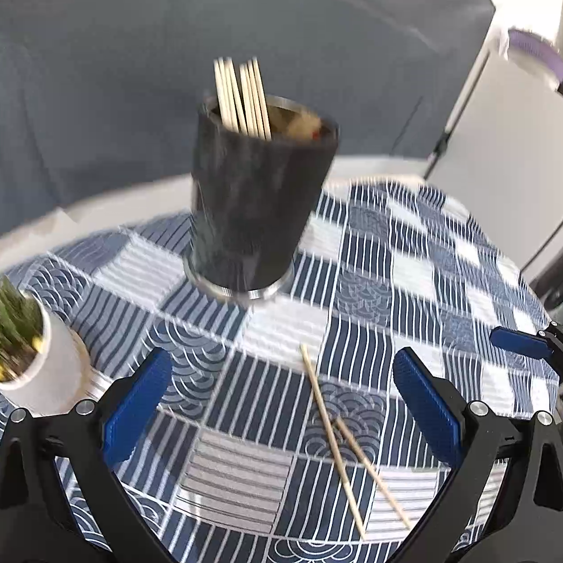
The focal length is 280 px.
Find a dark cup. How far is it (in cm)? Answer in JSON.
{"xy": [258, 188], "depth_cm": 17.1}
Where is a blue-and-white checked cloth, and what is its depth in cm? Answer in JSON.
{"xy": [230, 475], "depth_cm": 15.9}
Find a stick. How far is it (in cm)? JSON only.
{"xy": [302, 348], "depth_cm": 24.5}
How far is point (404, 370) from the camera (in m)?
0.097
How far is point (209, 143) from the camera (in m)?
0.160
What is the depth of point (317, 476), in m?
0.172
